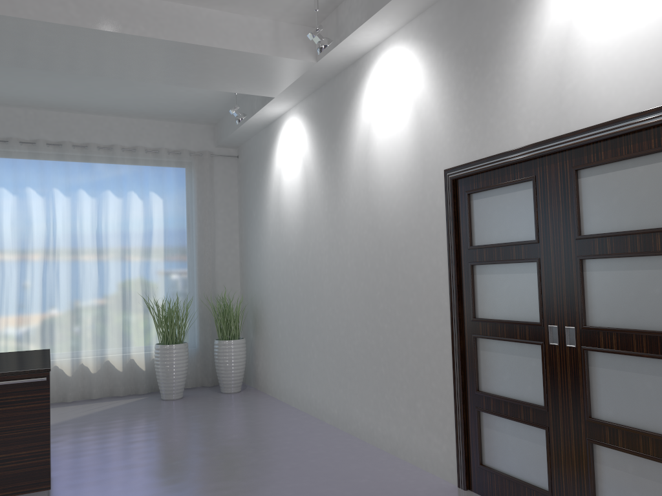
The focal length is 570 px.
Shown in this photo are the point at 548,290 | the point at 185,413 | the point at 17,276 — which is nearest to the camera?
the point at 548,290

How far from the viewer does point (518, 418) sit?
10.6 feet

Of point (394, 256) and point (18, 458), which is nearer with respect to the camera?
point (18, 458)

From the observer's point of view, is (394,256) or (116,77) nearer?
(394,256)

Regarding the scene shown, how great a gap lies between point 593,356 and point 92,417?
508cm

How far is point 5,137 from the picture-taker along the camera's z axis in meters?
6.65

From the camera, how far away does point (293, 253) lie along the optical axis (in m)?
6.13

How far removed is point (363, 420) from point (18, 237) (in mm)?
4558

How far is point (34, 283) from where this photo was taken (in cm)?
670

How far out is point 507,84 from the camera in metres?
3.27

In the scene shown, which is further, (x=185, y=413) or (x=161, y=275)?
(x=161, y=275)

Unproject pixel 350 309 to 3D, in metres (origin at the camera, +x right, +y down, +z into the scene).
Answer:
(0.17, 0.53, 5.00)

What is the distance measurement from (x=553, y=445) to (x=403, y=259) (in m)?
1.68

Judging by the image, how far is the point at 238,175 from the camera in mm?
7891

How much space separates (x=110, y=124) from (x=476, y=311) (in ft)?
18.2

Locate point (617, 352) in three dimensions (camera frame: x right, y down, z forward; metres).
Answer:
(1.33, 0.49, 2.67)

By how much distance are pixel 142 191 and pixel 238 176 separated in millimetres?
1305

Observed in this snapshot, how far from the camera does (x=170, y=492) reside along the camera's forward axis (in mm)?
3758

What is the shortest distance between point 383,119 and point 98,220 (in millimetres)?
4171

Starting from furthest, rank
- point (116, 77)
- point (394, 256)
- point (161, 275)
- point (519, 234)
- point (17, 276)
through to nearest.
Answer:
point (161, 275) → point (17, 276) → point (116, 77) → point (394, 256) → point (519, 234)

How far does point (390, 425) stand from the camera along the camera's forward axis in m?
4.42

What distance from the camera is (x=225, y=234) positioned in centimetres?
781

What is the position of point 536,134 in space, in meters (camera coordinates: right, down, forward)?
(1.10, -0.61, 3.09)
